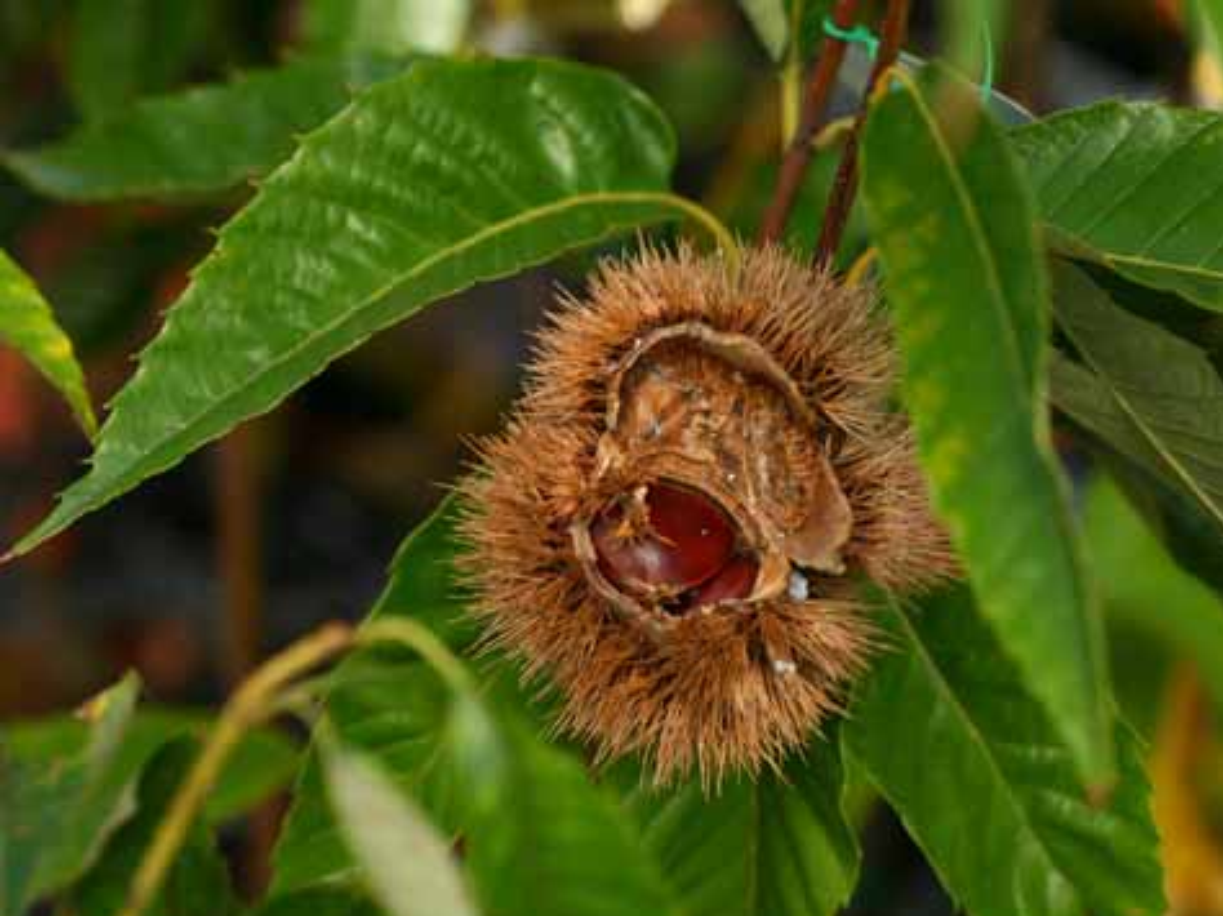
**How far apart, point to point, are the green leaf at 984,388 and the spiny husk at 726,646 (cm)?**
8.8cm.

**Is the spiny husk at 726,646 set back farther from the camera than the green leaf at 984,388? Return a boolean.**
True

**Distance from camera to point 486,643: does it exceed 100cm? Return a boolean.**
False

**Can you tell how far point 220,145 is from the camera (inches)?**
26.0in.

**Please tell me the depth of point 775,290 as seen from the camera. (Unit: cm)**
52.6cm.

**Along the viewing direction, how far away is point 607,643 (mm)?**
524mm.

